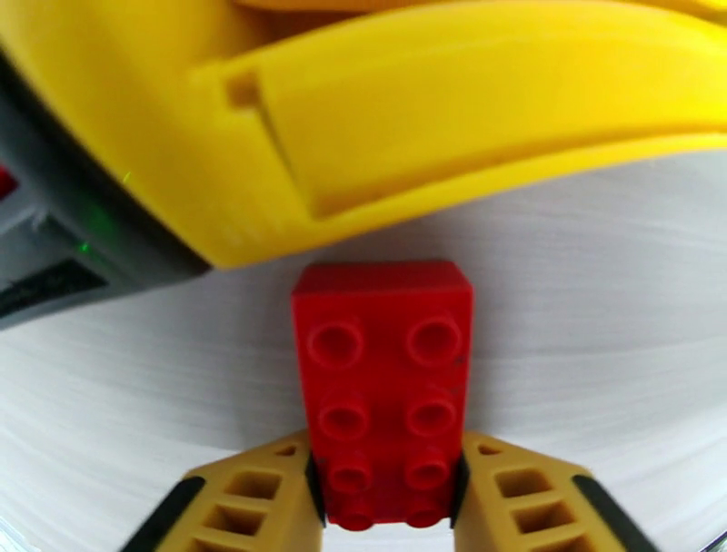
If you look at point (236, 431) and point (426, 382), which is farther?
point (236, 431)

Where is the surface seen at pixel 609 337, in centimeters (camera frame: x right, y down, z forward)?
(6.5, 1.9, 9.1)

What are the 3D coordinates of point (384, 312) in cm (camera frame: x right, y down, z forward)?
(0.2, 0.7, 6.5)

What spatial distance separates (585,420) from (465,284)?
0.074m

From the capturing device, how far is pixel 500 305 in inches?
3.38

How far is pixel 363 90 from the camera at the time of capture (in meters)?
0.031

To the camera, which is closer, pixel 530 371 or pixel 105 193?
pixel 105 193

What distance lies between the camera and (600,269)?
8.5cm

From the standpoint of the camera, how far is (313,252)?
0.080 meters

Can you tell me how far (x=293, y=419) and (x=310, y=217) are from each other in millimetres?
68

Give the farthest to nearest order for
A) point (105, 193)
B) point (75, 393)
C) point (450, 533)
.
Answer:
point (450, 533)
point (75, 393)
point (105, 193)

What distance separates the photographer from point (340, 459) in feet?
0.230

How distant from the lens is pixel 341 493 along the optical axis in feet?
0.242

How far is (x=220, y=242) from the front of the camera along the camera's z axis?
0.141ft

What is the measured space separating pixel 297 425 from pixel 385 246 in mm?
52

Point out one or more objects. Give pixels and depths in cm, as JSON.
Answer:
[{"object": "red lego brick", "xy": [382, 390], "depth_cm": 6.8}]

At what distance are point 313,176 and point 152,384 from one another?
8.5cm

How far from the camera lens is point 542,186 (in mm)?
79
